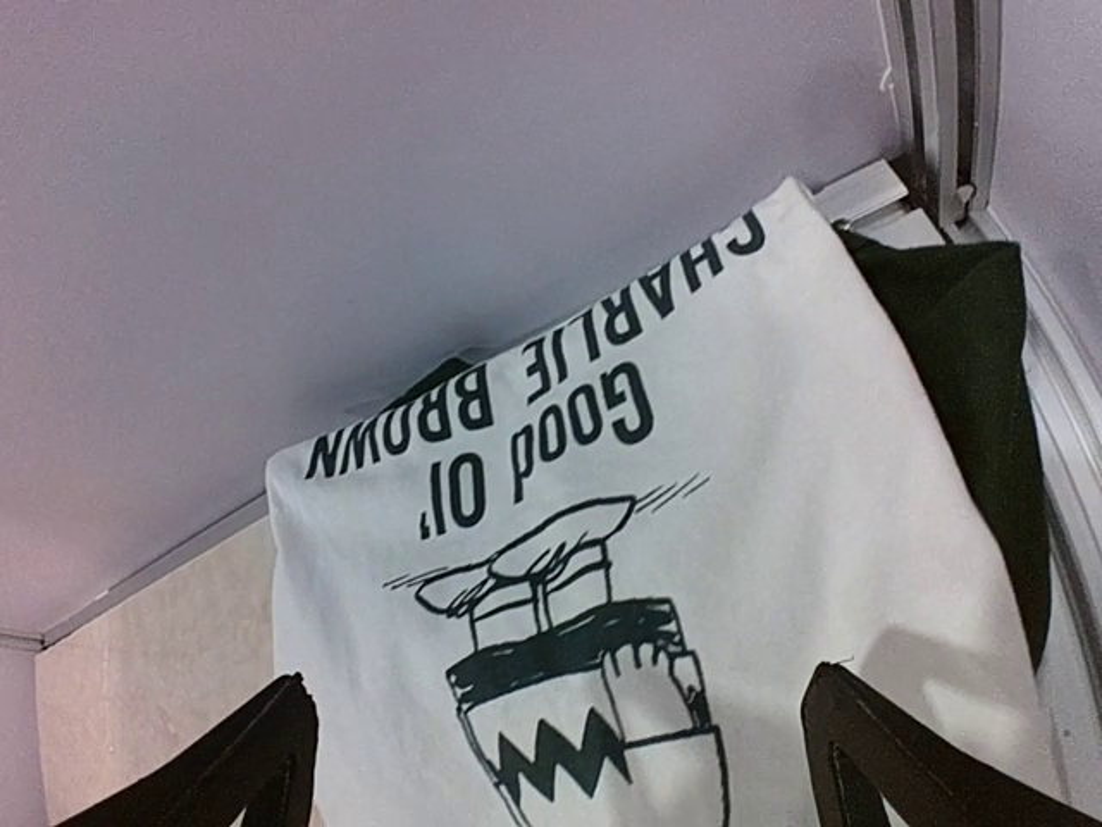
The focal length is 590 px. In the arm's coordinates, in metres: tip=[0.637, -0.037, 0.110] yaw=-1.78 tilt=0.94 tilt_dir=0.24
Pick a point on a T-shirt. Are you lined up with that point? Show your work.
T-shirt: at (572, 578)
Where the gripper would land if lowered straight down: (672, 686)
Offset right in the picture: about -0.030 m
Offset up in the picture: about 0.031 m
Picture right, in the arm's axes = (cos(yaw), sin(yaw)) = (cos(-1.78), sin(-1.78)) = (-0.208, -0.978)
Picture up, in the arm's axes = (-sin(yaw), cos(yaw)) = (0.978, -0.208)
Move = offset right * picture right + offset up * picture up = -0.030 * (-0.208, -0.978) + 0.031 * (0.978, -0.208) = (0.037, 0.023) m
Target = tip + move = (0.637, -0.037) + (0.037, 0.023) = (0.674, -0.014) m
Distance to move = sqrt(0.037^2 + 0.023^2) = 0.044 m
Lined up (within 0.02 m)? 0.044 >= 0.02, so no
